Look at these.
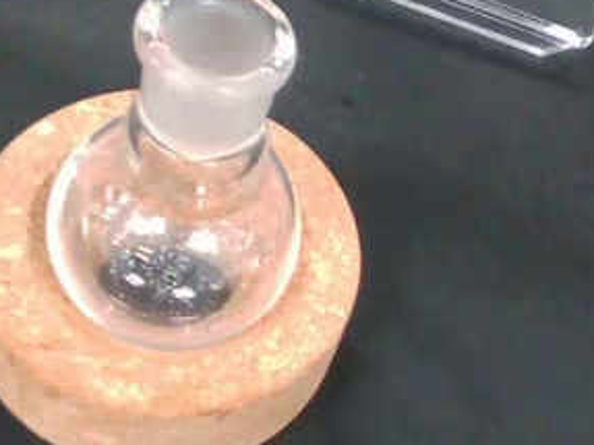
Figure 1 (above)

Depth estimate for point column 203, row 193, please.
It's 24 cm away.
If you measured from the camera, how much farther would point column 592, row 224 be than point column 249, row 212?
Point column 592, row 224 is farther by 7 cm.
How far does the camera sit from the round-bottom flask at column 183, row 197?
24 cm or so.
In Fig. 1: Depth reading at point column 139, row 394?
It's 24 cm away.
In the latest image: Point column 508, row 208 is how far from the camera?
Depth: 32 cm.
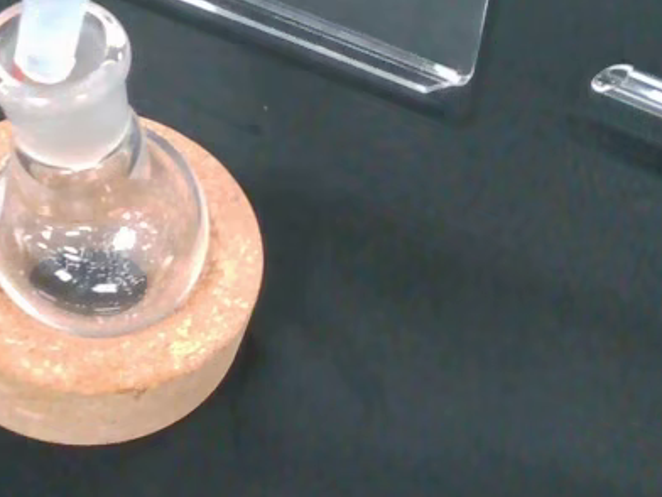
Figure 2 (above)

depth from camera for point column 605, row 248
About 32 cm.
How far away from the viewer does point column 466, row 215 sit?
I'd estimate 31 cm.
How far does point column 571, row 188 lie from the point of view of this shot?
It's about 33 cm away.
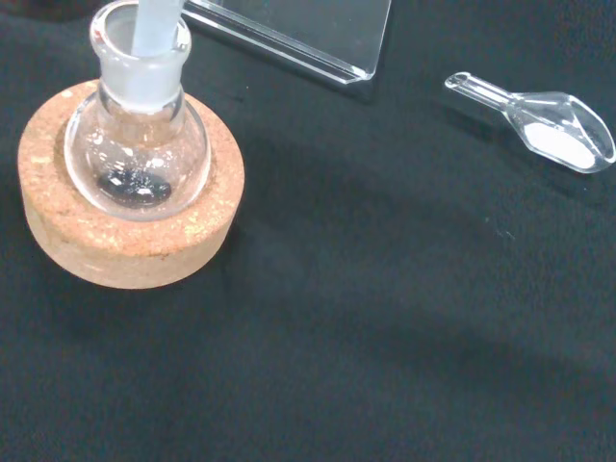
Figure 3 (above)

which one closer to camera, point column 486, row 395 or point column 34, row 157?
That would be point column 34, row 157.
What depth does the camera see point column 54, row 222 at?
Approximately 19 cm.
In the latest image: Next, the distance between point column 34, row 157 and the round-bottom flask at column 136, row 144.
Roughly 4 cm in a straight line.
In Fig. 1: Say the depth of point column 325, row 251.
Around 27 cm.
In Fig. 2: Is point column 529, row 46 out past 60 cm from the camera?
no
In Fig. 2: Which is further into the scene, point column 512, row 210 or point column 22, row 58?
Point column 512, row 210 is more distant.
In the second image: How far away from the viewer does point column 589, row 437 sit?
The depth is 28 cm.
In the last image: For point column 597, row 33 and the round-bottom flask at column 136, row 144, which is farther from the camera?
Point column 597, row 33.
